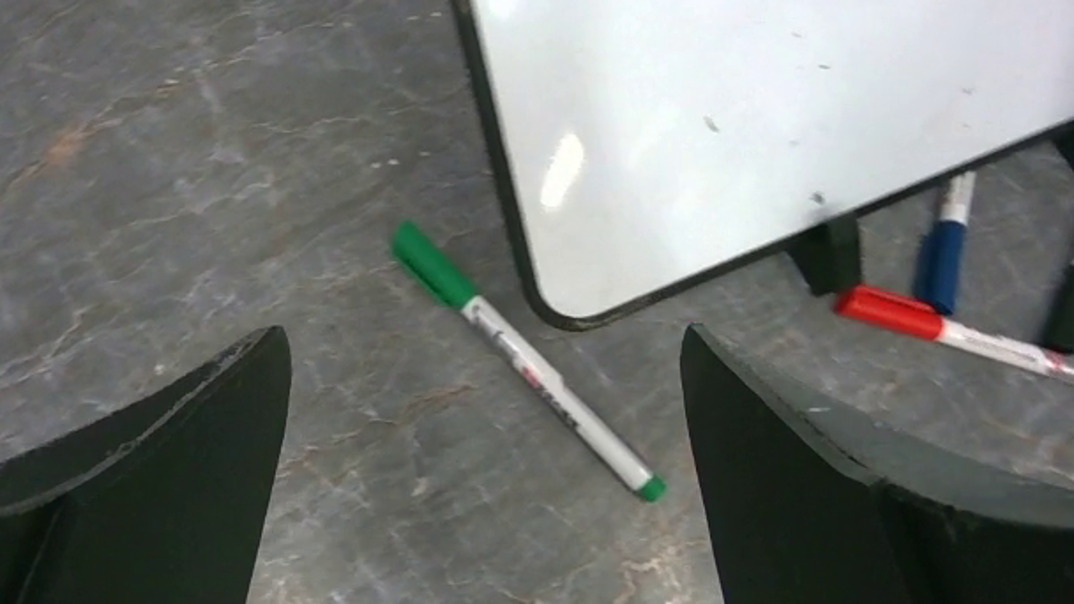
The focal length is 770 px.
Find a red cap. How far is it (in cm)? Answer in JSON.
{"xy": [871, 306], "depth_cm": 30.7}
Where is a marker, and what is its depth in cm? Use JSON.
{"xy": [419, 256], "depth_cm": 29.8}
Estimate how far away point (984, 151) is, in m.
0.318
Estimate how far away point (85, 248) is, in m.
0.299
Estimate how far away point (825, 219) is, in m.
0.292
